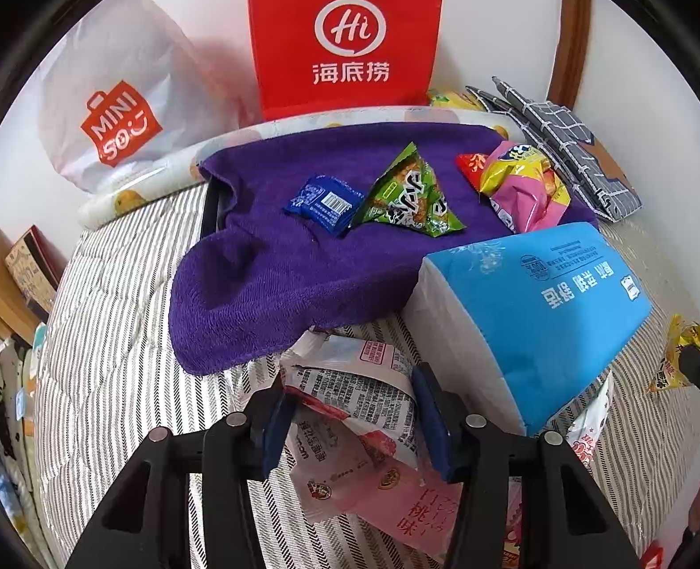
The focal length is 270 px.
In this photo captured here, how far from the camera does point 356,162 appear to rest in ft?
0.853

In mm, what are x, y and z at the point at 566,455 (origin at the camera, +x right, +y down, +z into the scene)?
(64, 49, 49)

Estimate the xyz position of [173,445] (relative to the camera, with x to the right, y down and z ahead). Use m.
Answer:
(-0.055, 0.049, 0.060)

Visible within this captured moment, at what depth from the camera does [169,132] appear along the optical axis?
0.711 feet

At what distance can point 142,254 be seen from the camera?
0.199 m

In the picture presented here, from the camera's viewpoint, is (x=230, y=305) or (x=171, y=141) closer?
(x=230, y=305)

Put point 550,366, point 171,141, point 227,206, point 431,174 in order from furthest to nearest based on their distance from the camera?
point 171,141, point 227,206, point 431,174, point 550,366

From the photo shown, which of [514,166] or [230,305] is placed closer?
[230,305]

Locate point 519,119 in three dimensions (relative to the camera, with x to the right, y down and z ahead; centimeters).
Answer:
(26.9, -27.2, 31.6)

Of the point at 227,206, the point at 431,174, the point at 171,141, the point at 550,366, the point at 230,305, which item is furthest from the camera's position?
the point at 171,141

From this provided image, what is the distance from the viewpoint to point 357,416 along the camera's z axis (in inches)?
3.47

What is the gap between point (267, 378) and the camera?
0.446 ft

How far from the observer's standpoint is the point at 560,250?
113 mm

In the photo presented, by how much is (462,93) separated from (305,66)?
29.8 centimetres

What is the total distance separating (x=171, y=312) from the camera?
0.125 m

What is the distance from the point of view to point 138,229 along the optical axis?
223 millimetres

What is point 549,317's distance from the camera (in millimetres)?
89

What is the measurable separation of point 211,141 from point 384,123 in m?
0.189

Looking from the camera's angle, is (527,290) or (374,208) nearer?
(527,290)

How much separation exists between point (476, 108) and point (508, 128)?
0.239 ft

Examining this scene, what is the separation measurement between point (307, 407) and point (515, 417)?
82 millimetres

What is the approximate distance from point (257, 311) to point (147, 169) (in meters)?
0.254

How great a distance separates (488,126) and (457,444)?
397mm
